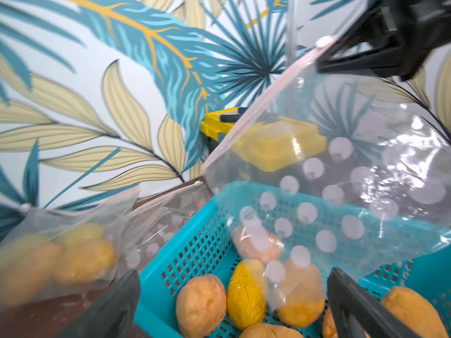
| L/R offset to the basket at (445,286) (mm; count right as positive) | +263 |
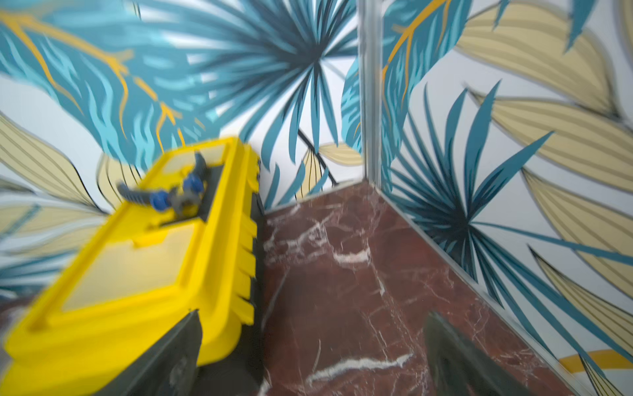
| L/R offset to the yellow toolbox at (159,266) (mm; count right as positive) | -134 |
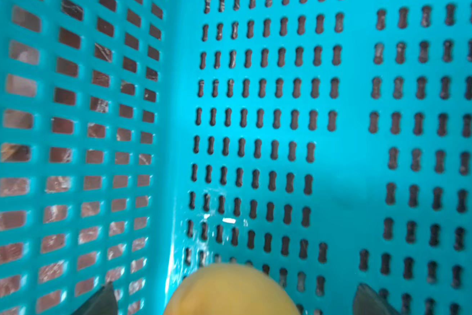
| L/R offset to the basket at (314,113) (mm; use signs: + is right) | +41 |
